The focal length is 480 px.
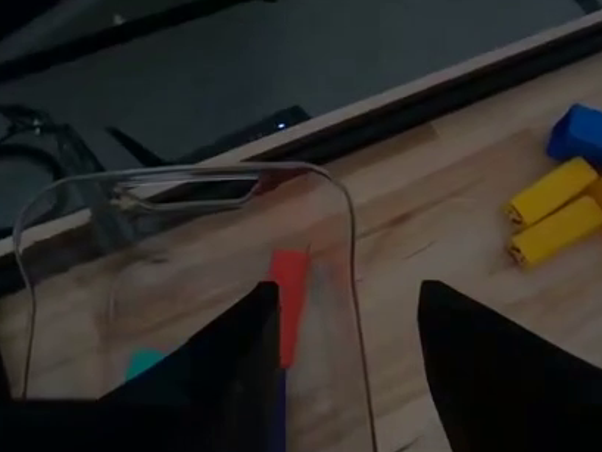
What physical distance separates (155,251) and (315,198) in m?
0.12

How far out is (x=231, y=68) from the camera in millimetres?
1450

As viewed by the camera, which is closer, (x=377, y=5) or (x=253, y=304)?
(x=253, y=304)

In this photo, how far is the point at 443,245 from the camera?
13.75 inches

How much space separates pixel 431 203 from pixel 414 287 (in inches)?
2.69

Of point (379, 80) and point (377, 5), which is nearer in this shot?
point (379, 80)

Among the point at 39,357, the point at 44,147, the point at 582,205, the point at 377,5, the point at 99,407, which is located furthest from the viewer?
the point at 377,5

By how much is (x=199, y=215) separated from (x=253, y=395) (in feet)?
0.94

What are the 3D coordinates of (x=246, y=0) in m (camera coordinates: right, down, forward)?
(-0.176, -0.731, 1.543)

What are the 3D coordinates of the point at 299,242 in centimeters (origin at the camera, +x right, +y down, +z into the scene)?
(-0.1, 1.2, 34.8)

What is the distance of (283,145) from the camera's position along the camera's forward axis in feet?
1.18

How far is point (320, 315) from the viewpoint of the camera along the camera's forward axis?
1.077ft

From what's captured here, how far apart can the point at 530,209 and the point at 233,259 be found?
0.722 ft

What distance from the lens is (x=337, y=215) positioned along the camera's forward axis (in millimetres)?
356

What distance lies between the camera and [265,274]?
33.8 centimetres

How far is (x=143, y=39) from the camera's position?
148.5 cm

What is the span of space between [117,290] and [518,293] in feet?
0.93

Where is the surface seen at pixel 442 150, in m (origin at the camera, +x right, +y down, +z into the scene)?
(0.113, -0.060, 0.379)

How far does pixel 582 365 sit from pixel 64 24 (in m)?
1.74

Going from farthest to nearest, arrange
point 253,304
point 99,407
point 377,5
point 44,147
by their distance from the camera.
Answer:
point 377,5 → point 44,147 → point 253,304 → point 99,407

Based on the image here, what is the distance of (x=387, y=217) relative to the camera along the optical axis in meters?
0.36

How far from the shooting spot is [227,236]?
34.8 cm

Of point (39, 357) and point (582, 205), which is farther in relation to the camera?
point (582, 205)
